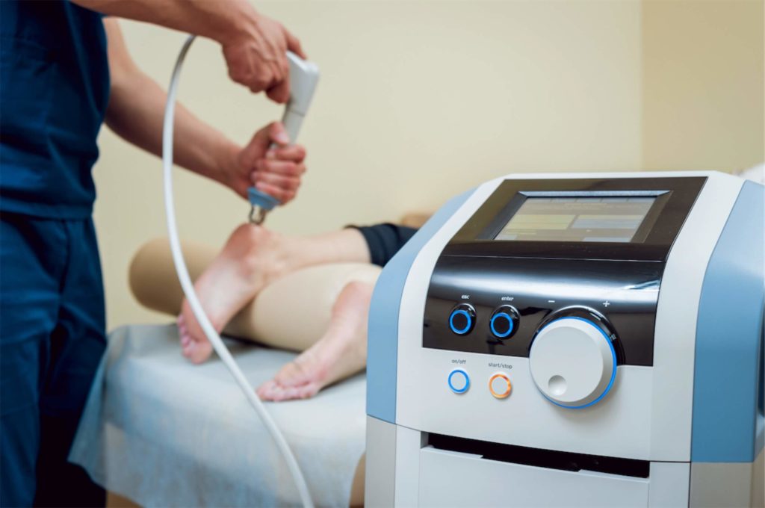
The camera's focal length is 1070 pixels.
Operator: Estimate depth: the screen bezel near (636, 249). [centimetres] Answer in JSON.
Robot: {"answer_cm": 83.8}
Operator: Please give distance of the screen bezel near (636, 249) from the machine control panel near (560, 276). [centimetres] Answer in JSON.
Robot: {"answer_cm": 6.3}
Operator: What distance separates the blue trim panel near (389, 316) from the camera? [centimetres] Answer in JSON.
Robot: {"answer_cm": 89.3}
Operator: Find out if the white handpiece near (290, 122) is farther than 300cm from the camera
Answer in JSON.
Robot: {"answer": false}
Operator: Guess how far the machine control panel near (560, 276) is from the lens. [centimetres] Answer in JSON.
Robot: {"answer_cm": 83.7}
Operator: Range to the point at (714, 379)? [centimetres] Answer in JSON.
Robot: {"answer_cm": 78.2}
